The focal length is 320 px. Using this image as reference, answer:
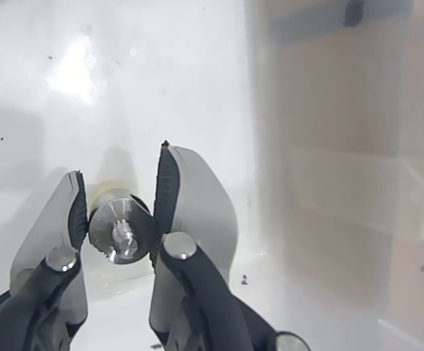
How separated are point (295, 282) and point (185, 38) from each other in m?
0.14

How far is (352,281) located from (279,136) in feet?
0.24

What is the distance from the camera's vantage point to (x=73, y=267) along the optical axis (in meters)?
0.08

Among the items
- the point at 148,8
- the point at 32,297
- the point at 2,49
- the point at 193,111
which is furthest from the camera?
the point at 193,111

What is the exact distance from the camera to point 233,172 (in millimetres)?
180

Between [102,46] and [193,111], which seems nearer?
[102,46]

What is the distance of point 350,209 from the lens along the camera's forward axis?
15.0cm

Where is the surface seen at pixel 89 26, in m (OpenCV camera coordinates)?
(-0.054, -0.066, 0.131)

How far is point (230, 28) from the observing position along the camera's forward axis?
162 millimetres

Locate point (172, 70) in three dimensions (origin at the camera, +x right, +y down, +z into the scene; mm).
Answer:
(-20, -50, 153)

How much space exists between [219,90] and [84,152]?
0.245ft

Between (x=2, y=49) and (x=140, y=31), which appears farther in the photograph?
(x=140, y=31)

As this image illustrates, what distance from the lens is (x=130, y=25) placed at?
0.14 metres

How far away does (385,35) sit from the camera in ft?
0.39

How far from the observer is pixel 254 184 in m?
0.19

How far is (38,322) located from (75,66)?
108mm

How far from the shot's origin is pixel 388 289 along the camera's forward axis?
142 millimetres
